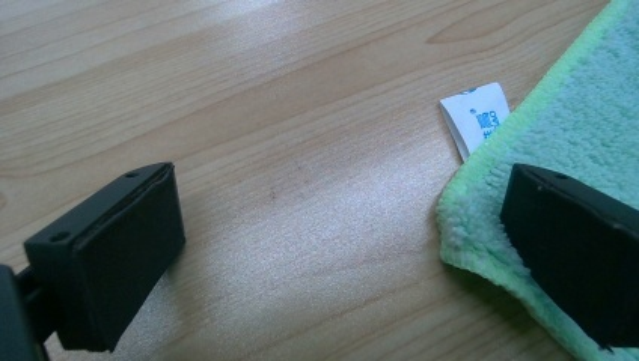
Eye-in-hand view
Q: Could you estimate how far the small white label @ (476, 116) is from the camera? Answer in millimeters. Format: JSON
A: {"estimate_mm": 112}
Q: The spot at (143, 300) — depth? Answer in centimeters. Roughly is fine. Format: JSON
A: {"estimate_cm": 7}
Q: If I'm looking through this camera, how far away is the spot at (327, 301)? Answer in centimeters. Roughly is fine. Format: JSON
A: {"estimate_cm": 9}
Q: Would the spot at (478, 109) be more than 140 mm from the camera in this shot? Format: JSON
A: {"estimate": false}
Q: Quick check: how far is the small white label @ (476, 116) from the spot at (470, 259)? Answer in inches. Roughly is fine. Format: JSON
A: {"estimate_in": 2}
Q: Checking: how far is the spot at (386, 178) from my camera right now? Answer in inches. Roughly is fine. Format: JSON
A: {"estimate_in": 4}
